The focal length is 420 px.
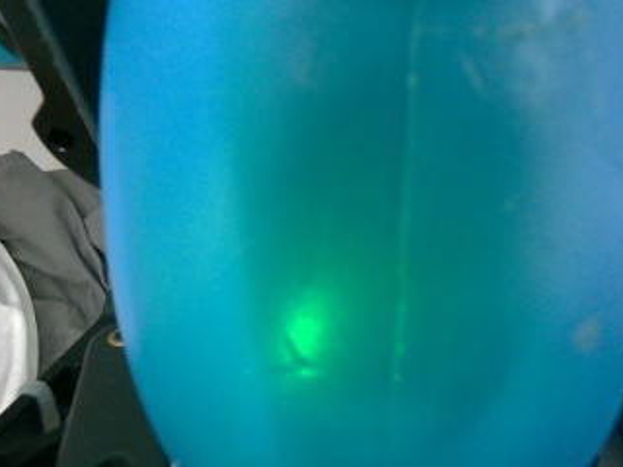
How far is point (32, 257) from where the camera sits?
0.338m

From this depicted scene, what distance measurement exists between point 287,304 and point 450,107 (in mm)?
30

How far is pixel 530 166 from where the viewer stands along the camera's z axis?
0.052 meters

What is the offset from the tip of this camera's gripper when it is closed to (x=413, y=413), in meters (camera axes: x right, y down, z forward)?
(0.009, 0.017, -0.058)

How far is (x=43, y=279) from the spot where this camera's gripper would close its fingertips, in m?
0.334

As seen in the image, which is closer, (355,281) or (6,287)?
(355,281)

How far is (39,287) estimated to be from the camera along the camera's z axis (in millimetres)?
349

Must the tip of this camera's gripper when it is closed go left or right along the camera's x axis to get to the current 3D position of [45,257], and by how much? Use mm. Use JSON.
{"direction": "left", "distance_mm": 224}

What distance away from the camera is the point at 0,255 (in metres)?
0.316

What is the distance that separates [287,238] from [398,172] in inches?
0.60

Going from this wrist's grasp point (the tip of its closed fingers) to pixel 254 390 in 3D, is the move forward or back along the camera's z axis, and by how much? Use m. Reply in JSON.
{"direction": "back", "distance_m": 0.058}

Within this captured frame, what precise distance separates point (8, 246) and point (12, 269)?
0.084 ft

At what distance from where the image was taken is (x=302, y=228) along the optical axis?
0.050 m

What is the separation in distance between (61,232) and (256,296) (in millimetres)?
353

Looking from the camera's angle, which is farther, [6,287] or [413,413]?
[6,287]

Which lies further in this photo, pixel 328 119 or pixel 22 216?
pixel 22 216

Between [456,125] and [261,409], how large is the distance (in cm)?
4.3

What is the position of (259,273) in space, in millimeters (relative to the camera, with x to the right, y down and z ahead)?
(-6, 5, 52)

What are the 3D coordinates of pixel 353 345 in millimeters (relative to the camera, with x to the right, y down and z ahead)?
(5, 14, 52)

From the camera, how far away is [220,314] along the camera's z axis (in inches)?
2.14

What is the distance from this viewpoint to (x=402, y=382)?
2.11 inches

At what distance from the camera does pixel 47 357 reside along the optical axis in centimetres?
33.8

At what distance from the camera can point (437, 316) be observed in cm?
5.3

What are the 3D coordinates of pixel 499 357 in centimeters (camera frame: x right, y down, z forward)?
(2.5, 1.6, 5.6)

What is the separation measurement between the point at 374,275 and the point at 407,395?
0.054 feet
